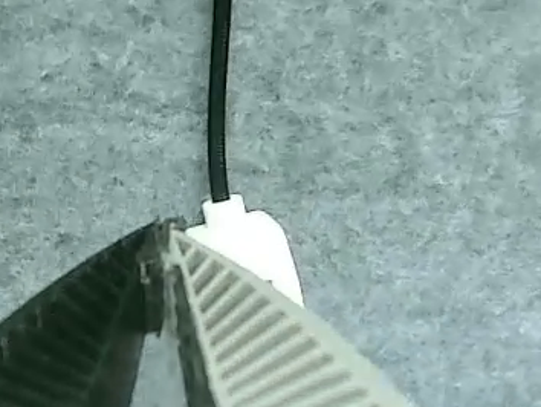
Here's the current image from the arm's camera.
i need the depth for the surface at (390,52)
[millimeters]
204mm
How far is the surface at (37,372) from the surface at (294,239)? [millimeters]
125mm
I want to know how far the surface at (149,188) is from the surface at (390,52). [millimeters]
81mm
distance the surface at (466,143) and the surface at (106,309)
[millimeters]
141mm
Tell me how far into the scene the surface at (466,143) sits, measured from the camera. [millimeters]
216mm
Report the depth value at the surface at (294,239). [millimeters]
212mm
